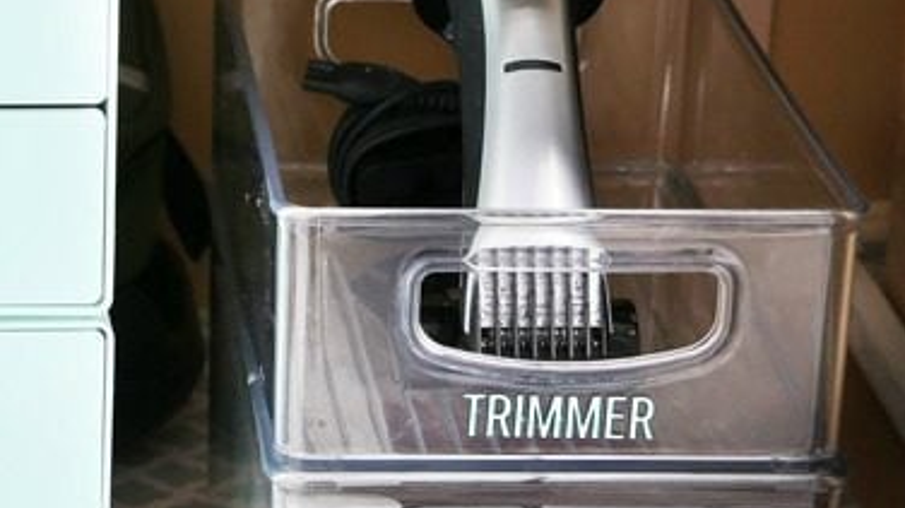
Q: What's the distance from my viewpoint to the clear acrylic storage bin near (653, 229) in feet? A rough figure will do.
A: 4 feet
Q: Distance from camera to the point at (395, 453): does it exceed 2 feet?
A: yes
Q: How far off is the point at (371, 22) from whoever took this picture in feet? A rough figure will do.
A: 5 feet
